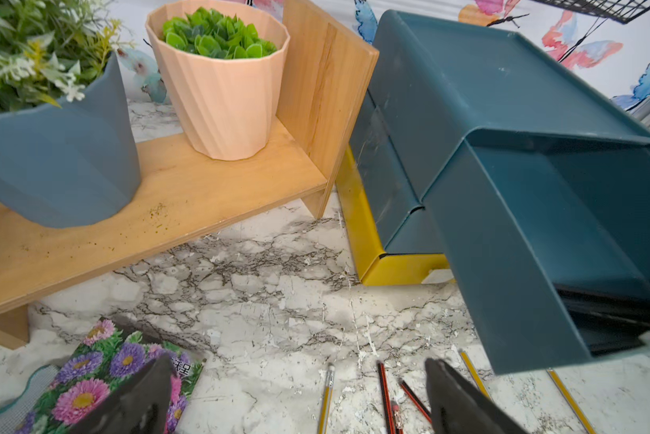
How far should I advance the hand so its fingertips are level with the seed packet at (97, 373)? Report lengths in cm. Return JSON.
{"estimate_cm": 9.2}
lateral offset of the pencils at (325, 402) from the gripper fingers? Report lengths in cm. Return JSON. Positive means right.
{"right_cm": 2.9}
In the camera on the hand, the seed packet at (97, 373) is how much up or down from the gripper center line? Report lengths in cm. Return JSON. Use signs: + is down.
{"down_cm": 13.2}
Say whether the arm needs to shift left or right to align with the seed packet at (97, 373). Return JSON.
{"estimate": "left"}
